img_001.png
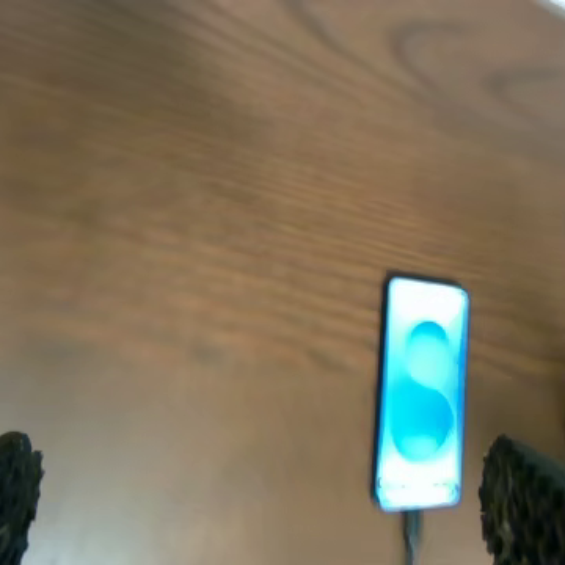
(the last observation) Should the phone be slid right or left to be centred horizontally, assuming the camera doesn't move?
left
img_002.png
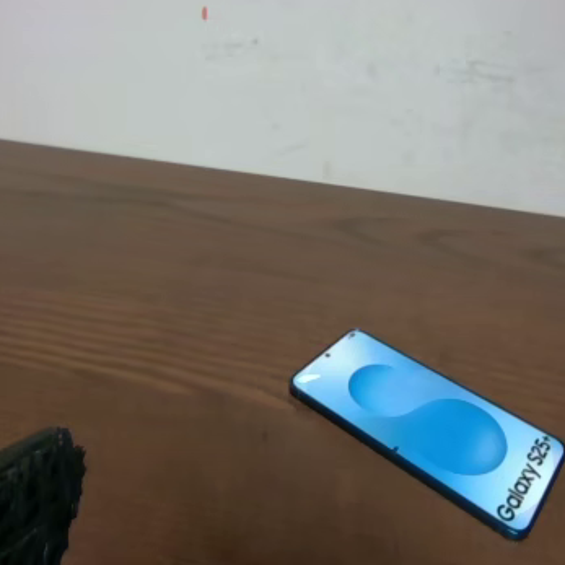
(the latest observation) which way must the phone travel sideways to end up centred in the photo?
left
